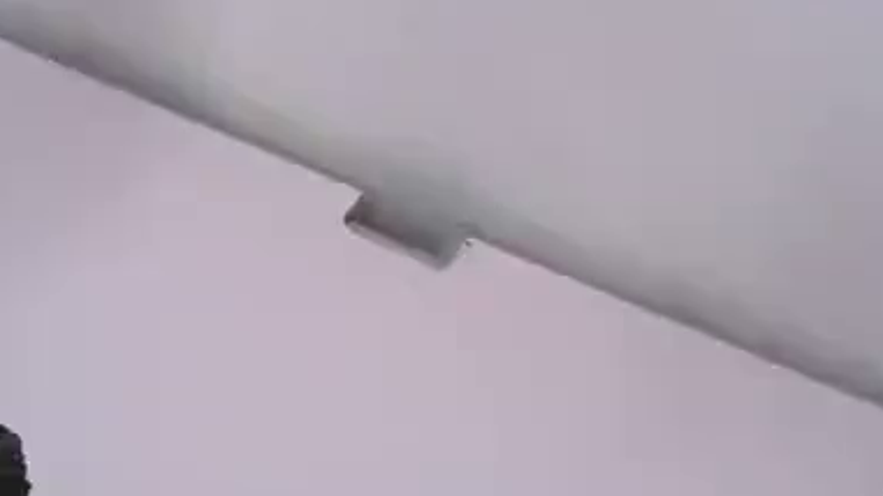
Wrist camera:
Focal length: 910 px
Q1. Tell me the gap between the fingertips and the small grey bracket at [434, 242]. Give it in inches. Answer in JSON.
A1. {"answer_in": 16.4}

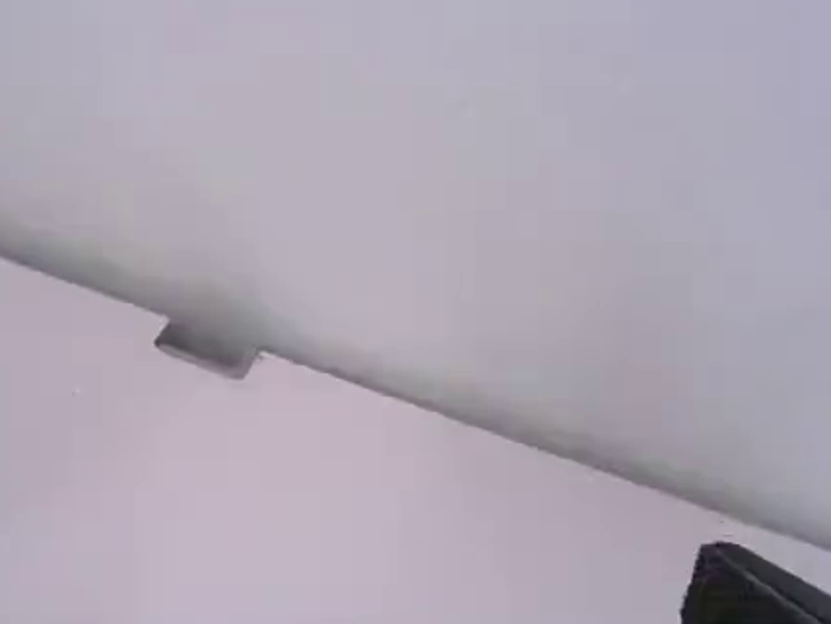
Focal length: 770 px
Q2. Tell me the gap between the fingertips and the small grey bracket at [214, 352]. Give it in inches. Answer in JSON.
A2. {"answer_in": 16.5}

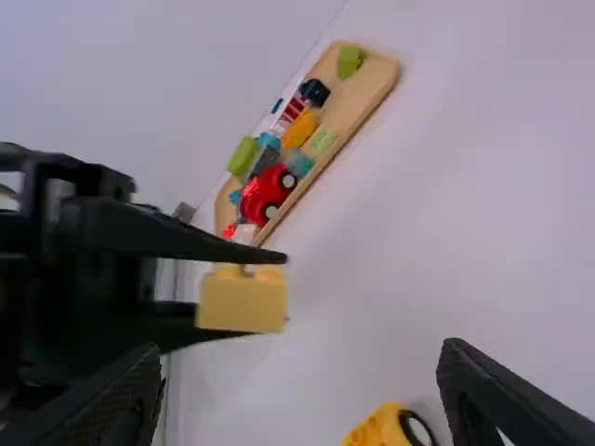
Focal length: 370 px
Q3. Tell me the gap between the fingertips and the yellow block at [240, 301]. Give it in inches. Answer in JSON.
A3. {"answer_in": 1.9}

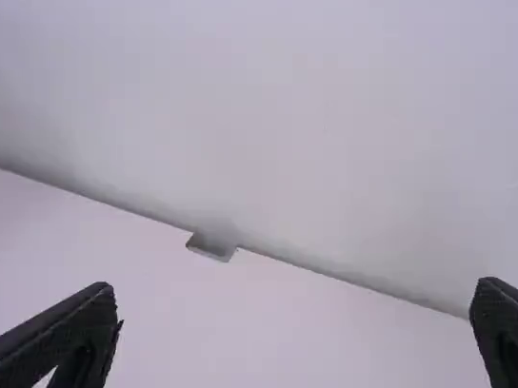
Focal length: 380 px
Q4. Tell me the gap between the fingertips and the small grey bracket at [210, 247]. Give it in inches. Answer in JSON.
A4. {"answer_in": 17.7}

